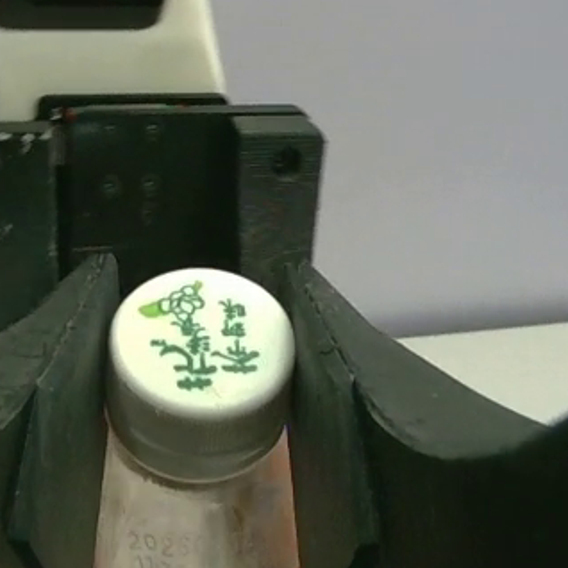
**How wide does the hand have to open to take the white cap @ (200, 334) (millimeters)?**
26

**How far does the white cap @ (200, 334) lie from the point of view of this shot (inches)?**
4.6

